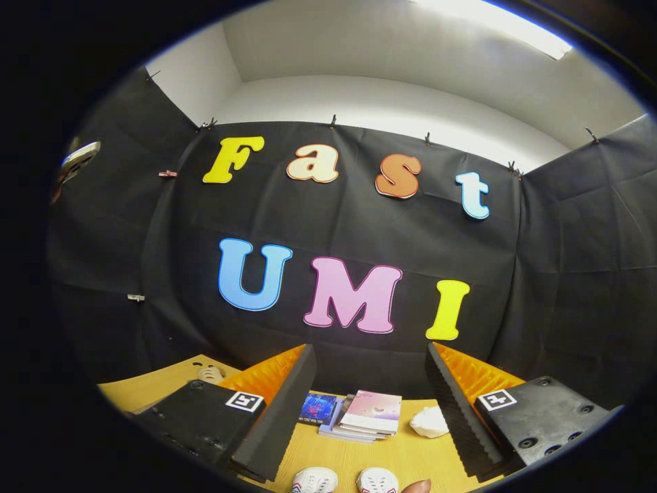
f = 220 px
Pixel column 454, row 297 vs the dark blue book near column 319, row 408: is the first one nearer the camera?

nope

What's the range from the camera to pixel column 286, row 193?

97.5 centimeters

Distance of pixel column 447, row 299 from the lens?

81.3 centimeters

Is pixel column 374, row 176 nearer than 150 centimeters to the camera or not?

yep

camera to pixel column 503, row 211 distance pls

88.6 centimeters

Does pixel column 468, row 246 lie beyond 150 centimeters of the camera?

nope

